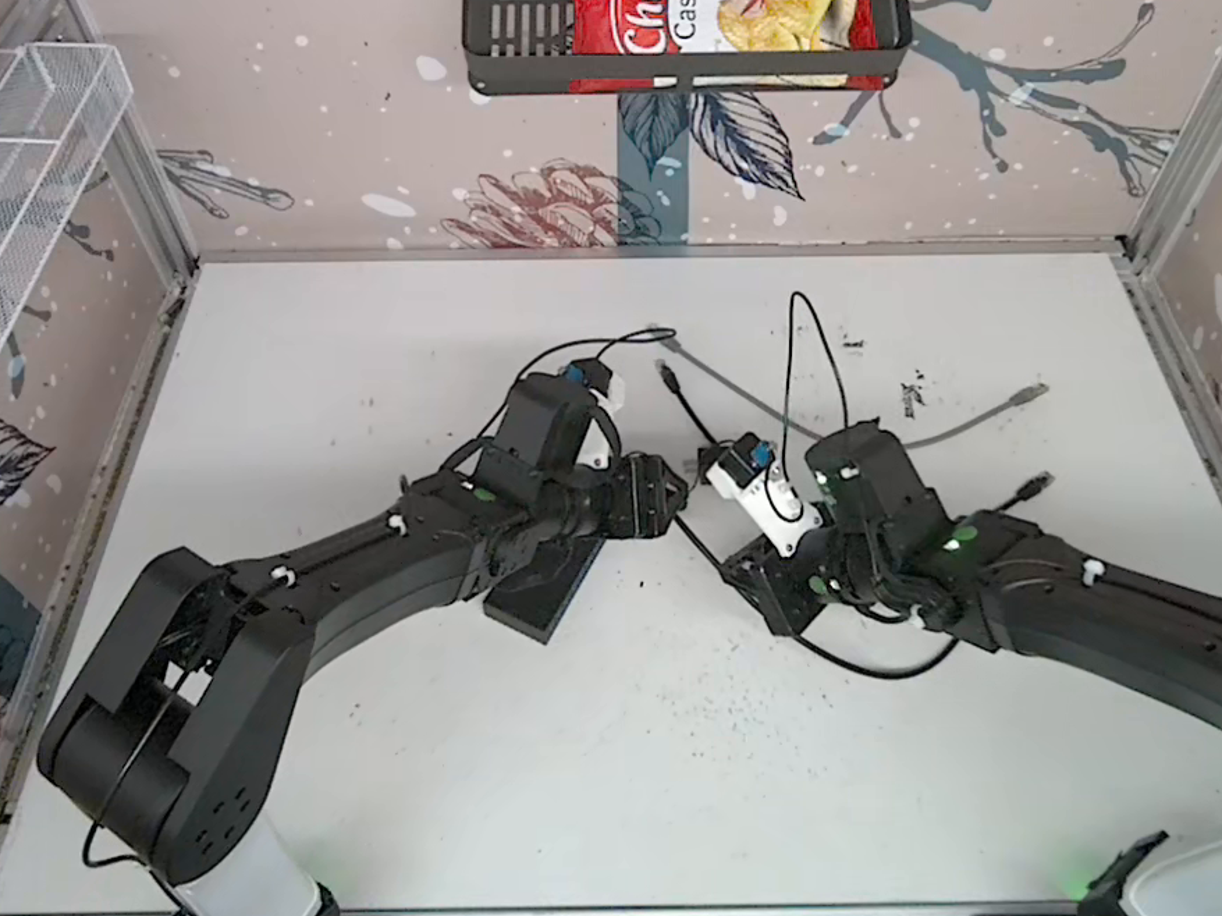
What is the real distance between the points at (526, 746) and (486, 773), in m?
0.04
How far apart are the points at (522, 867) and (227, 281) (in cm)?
78.7
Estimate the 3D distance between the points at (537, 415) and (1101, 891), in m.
0.49
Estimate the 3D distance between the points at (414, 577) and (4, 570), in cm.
56.4
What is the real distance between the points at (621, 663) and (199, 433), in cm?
51.7
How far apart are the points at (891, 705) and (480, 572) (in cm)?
43.0
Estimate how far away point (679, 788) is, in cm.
84.8
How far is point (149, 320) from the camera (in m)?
1.25
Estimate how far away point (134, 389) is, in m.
1.19
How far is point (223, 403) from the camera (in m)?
1.11
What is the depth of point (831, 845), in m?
0.81
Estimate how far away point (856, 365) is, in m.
1.15
